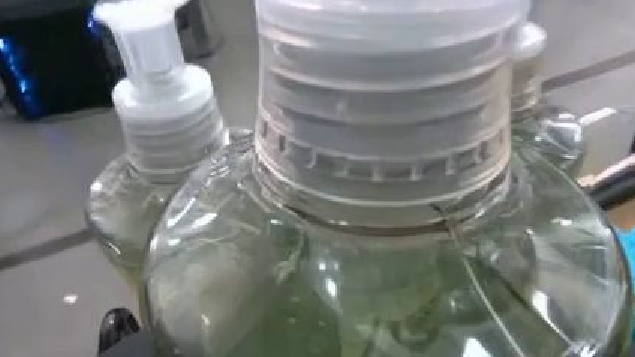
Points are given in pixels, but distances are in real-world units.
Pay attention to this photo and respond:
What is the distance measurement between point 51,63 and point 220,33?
1.114 metres

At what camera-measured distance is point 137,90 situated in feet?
0.431

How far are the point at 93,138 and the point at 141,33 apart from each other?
2.490 meters

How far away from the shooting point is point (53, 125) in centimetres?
252.0

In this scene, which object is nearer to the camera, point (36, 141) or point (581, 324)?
point (581, 324)

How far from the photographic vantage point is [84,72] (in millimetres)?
2533

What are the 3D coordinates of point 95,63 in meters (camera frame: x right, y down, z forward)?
(-1.144, -0.588, 2.522)

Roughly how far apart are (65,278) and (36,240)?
0.272 m

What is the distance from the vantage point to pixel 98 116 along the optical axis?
2.558m

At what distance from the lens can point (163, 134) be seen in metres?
0.133

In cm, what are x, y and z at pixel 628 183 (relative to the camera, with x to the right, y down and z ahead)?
(26.8, 0.5, 41.2)

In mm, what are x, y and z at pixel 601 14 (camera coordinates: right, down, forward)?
(1760, -1014, 3005)

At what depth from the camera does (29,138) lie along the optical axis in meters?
2.424

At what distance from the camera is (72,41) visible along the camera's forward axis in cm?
243.4

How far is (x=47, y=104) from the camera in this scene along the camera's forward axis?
2.581 m

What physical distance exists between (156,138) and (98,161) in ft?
7.512

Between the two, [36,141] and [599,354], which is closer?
[599,354]

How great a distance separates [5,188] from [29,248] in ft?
1.599

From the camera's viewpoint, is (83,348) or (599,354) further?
(83,348)

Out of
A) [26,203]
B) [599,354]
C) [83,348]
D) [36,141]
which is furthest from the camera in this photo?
[36,141]

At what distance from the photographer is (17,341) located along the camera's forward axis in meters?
1.441

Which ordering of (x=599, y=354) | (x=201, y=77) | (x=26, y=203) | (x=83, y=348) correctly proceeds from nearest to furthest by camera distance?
(x=599, y=354)
(x=201, y=77)
(x=83, y=348)
(x=26, y=203)

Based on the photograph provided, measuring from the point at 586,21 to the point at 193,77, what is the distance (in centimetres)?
339.7
